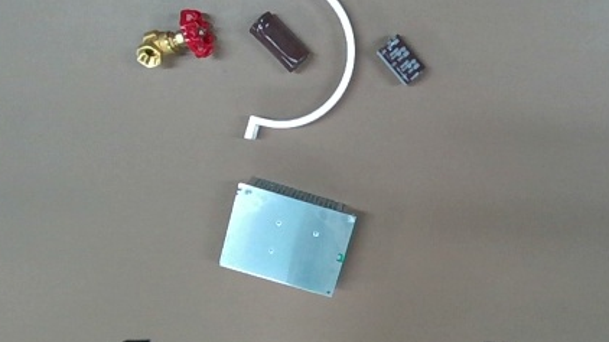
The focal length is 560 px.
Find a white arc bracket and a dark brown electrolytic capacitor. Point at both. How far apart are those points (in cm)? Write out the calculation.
White arc bracket: at (256, 123), depth ~ 59.3 cm
Dark brown electrolytic capacitor: at (269, 29), depth ~ 57.6 cm
Difference in the image plane ~ 9.7 cm
Depth difference = 59.3 - 57.6 = 1.7 cm
Straight-line distance = sqrt(difference in the image plane**2 + depth difference**2) = sqrt(9.7**2 + 1.7**2) = 9.8 cm
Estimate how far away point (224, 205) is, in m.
0.639
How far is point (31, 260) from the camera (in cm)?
66.1
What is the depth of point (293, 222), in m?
0.601
